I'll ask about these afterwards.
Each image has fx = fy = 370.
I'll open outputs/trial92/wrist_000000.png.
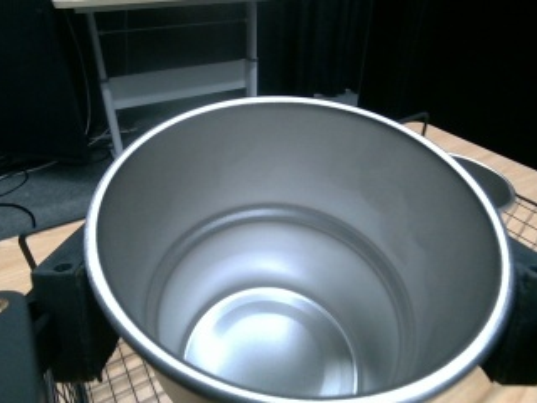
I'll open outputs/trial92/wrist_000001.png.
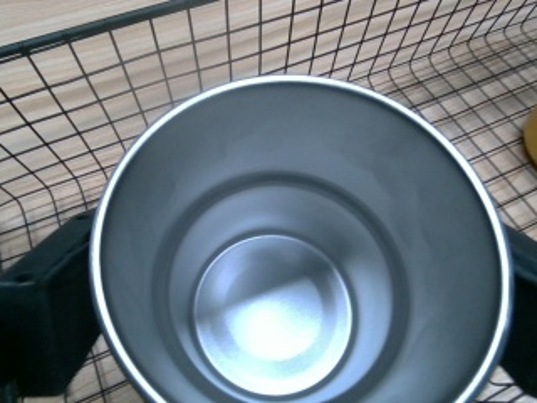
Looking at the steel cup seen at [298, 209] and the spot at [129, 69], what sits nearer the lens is the steel cup seen at [298, 209].
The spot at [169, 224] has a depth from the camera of 0.10 metres.
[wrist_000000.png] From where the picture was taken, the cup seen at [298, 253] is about 0.12 metres away.
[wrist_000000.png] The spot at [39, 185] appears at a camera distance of 1.52 metres.
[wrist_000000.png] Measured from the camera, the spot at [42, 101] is 1.34 metres away.
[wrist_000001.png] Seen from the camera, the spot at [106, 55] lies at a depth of 0.20 metres.
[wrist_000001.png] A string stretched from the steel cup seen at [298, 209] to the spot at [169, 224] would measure 0.05 metres.
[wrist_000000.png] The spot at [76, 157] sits 1.46 metres from the camera.
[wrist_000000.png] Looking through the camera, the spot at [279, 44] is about 2.22 metres away.
